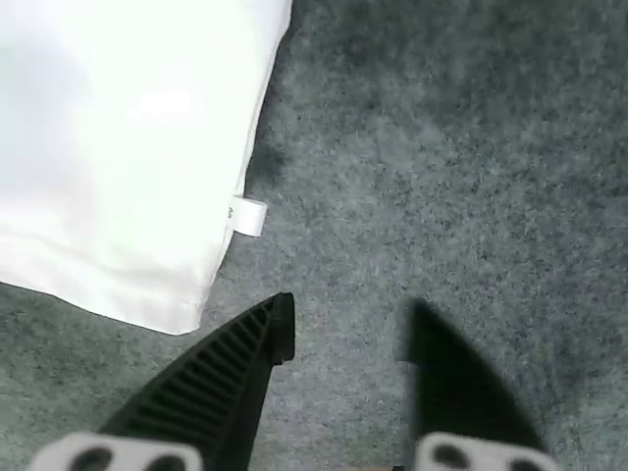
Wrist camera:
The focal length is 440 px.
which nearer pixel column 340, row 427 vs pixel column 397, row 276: Pixel column 397, row 276.
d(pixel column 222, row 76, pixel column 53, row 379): 179 mm.
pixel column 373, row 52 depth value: 162 mm.
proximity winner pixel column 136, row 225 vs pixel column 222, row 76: Pixel column 222, row 76.
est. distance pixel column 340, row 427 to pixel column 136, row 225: 141 mm.
